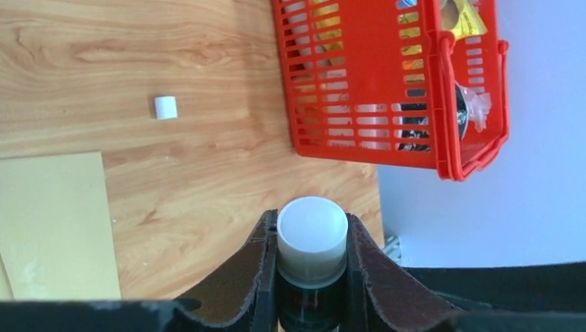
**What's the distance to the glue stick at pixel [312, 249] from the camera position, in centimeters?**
It's 10.0 centimeters away.

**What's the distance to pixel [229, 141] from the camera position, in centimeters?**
It's 51.2 centimeters away.

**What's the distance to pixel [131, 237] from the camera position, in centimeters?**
It's 40.7 centimeters away.

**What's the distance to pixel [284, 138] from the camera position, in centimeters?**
It's 59.7 centimeters away.

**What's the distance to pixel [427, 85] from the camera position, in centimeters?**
It's 44.7 centimeters away.

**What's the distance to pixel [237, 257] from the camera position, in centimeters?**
It's 10.2 centimeters away.

